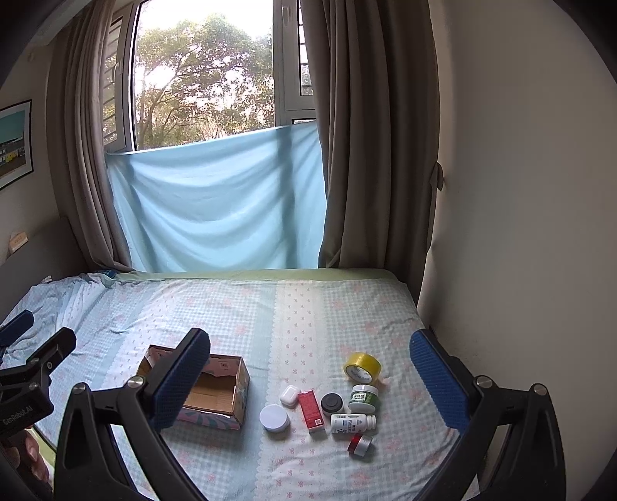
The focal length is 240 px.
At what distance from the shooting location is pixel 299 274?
39.63 inches

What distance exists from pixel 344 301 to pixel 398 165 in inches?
22.16

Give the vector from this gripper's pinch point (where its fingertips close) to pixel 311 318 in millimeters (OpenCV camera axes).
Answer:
(6, 149, 668)

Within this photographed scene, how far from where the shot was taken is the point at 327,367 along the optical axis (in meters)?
0.630

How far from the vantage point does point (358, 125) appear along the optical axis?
2.323ft

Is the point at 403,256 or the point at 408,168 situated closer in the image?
the point at 408,168

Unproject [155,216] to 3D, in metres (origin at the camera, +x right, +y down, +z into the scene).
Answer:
(-0.871, -0.270, 1.120)

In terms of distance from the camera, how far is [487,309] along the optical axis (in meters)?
0.553

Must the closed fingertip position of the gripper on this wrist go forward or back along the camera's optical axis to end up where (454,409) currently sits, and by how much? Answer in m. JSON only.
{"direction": "back", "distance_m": 0.064}

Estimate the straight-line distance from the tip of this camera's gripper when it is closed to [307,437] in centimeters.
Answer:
49.7

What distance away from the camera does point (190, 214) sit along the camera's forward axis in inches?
44.25

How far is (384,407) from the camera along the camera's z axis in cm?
50.0

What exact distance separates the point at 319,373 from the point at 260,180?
861 mm

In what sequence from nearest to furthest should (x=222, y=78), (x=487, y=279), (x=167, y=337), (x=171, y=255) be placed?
(x=487, y=279) → (x=167, y=337) → (x=222, y=78) → (x=171, y=255)

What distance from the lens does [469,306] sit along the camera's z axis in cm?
65.0

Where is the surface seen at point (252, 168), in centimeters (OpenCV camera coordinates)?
(-26.4, -44.6, 101.9)

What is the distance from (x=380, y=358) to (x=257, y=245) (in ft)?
2.794

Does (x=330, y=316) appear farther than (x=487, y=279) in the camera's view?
Yes

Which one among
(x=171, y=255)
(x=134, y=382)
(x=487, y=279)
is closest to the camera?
(x=134, y=382)

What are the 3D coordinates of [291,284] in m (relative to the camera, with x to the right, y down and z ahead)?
(-0.071, 0.083, 0.945)

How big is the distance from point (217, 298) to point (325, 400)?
59.4 cm

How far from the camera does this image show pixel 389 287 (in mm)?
906

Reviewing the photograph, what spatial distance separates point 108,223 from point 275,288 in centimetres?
107.3

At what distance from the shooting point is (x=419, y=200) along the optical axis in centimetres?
84.9

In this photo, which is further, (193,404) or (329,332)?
(329,332)

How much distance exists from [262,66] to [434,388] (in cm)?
122.9

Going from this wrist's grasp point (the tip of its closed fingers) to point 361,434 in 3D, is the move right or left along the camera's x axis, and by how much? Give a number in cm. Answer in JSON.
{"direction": "right", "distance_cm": 11.5}
